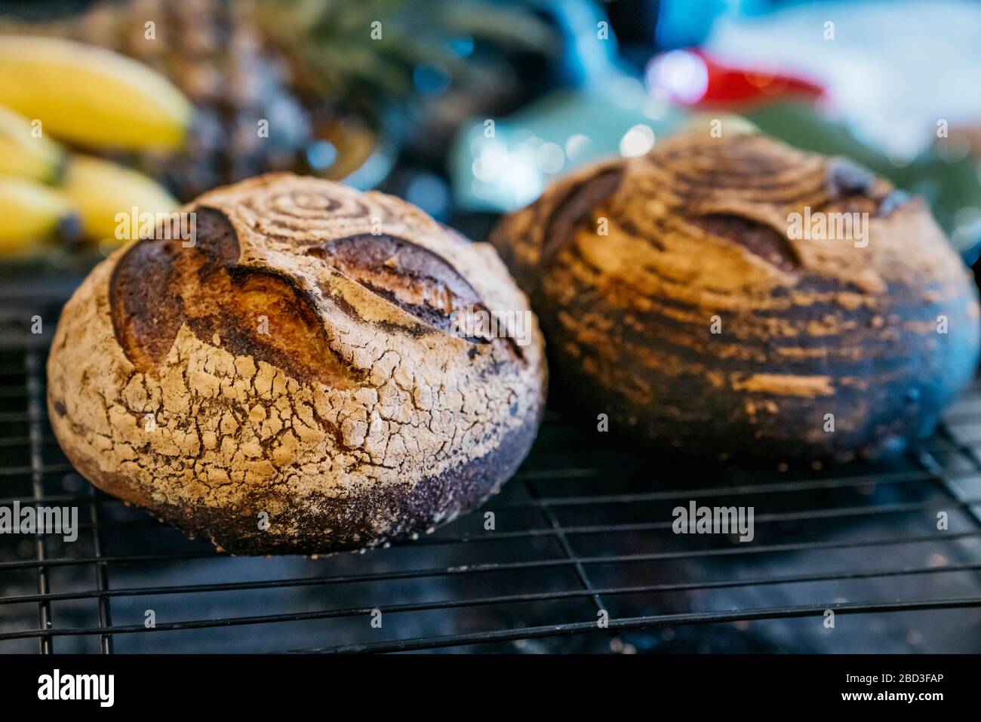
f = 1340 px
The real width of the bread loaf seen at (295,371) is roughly 0.220 metres.
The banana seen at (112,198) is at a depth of 0.830 metres.
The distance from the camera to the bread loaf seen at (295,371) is 0.580 metres.
